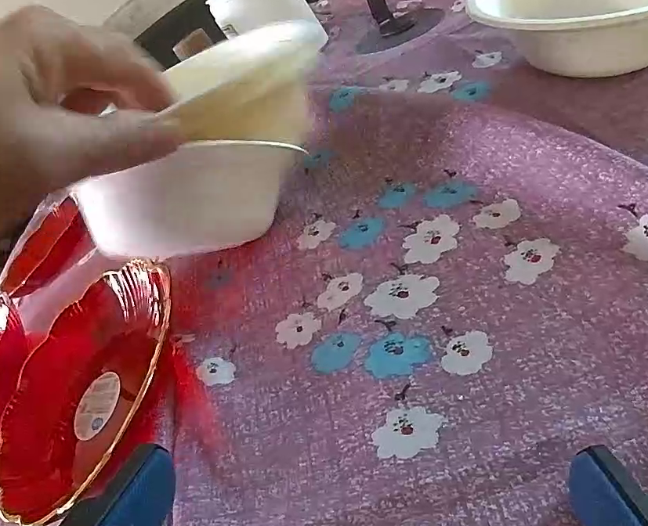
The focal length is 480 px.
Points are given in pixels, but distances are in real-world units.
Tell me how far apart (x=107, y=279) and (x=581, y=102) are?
0.276m

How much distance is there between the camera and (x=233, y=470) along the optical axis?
6.40 inches

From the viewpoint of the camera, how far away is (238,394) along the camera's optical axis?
7.42 inches

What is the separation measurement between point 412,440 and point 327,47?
0.408m

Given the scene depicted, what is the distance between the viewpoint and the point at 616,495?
74 millimetres

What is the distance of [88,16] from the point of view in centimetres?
147.4

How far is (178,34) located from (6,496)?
155.4cm

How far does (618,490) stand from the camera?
0.074 m

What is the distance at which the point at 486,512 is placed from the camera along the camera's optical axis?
110mm

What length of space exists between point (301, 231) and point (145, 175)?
8.5 cm

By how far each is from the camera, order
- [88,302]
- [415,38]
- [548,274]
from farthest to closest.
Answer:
[415,38] → [88,302] → [548,274]

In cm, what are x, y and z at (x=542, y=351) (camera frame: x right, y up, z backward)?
(6.6, -2.6, -13.3)

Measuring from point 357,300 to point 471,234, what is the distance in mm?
52

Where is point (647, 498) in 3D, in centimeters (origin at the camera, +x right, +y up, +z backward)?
(6.1, -4.4, -6.8)

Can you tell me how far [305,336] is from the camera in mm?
193

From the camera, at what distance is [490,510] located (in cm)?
11.0

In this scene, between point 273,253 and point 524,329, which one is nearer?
point 524,329

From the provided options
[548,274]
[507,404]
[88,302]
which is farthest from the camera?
[88,302]

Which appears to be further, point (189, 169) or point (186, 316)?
point (186, 316)

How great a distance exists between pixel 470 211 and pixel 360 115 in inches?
4.49

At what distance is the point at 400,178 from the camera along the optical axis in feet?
0.758

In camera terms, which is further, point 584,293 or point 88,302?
point 88,302

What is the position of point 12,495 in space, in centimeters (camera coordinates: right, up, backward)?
(-16.7, -11.4, -19.1)
